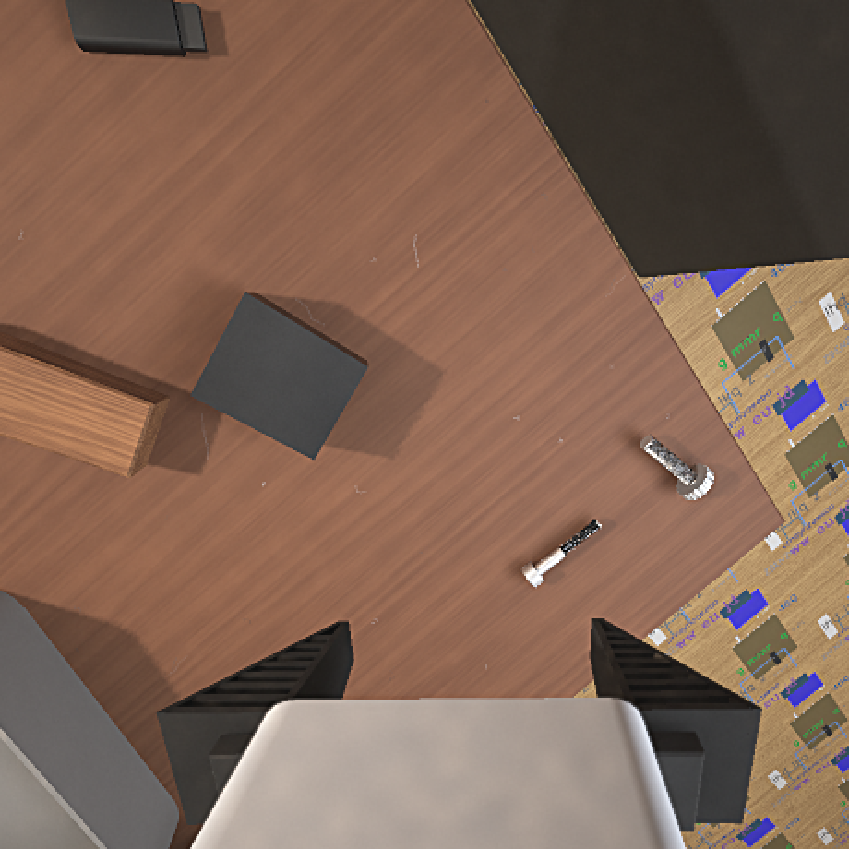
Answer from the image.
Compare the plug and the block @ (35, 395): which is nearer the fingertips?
The block.

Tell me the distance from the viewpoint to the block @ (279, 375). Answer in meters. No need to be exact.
0.26 m.

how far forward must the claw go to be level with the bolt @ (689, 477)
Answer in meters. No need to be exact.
0.21 m.

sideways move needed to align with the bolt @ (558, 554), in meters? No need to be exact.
Right: 0.04 m.

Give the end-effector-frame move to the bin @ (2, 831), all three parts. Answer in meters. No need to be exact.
Left: 0.29 m, down: 0.22 m, forward: 0.12 m.

